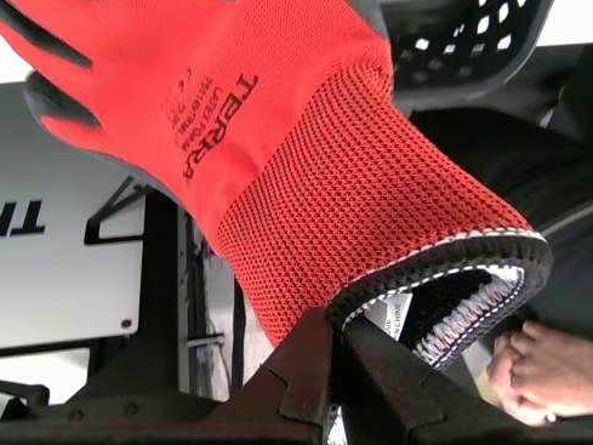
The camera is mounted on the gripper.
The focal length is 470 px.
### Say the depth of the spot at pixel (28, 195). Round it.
0.52 meters.

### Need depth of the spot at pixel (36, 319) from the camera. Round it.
0.42 meters.

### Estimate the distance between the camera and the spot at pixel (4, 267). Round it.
0.46 meters.

